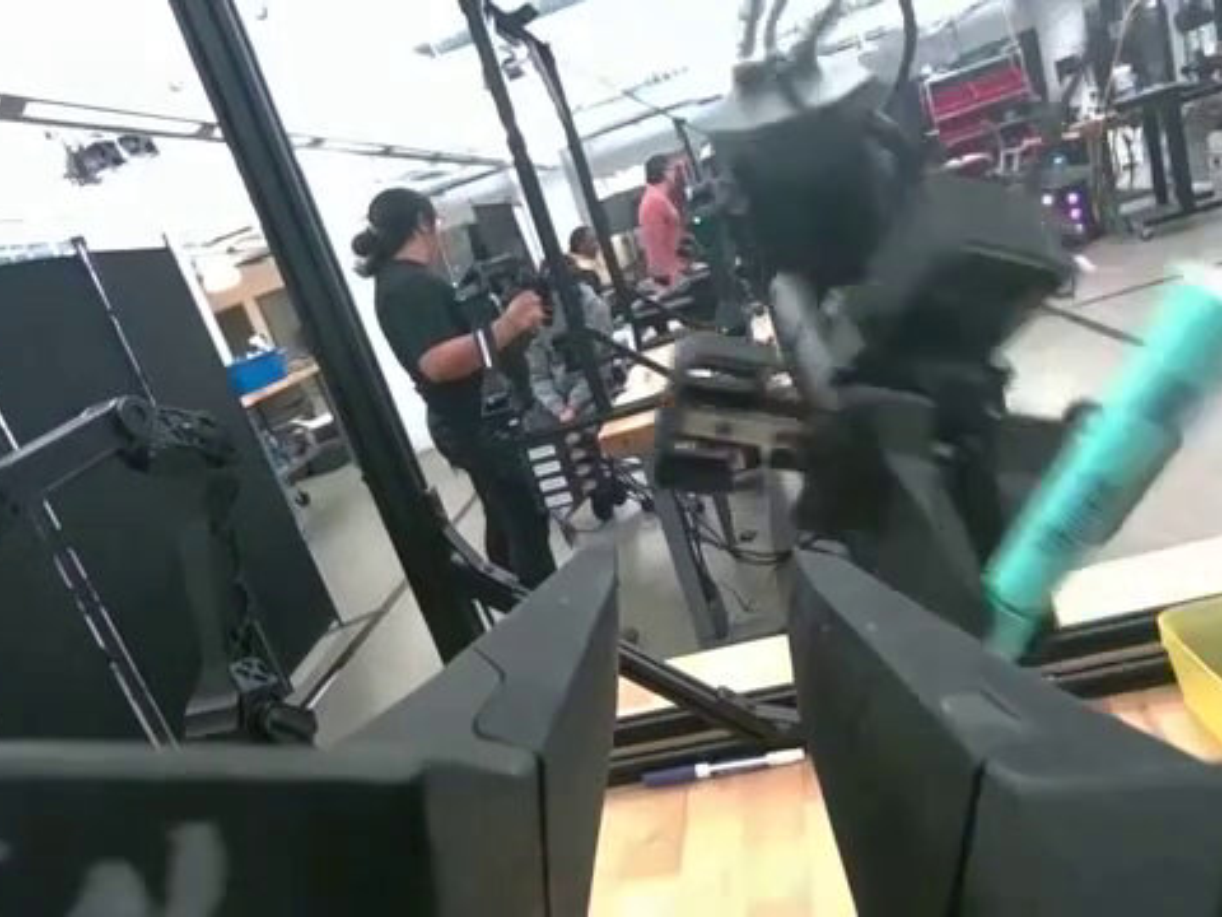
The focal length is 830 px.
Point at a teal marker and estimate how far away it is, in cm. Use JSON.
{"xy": [1220, 317], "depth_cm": 17.1}
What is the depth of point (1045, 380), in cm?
361.5
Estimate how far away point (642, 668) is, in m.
0.679
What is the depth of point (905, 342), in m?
0.296
